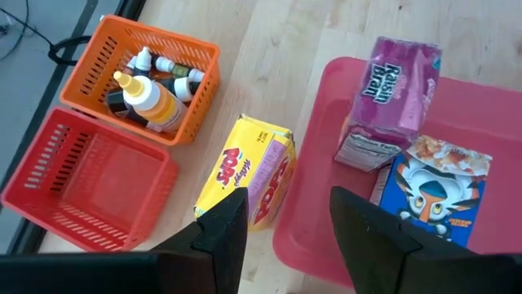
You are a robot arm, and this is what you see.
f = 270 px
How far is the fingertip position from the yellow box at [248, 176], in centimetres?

~5.6 cm

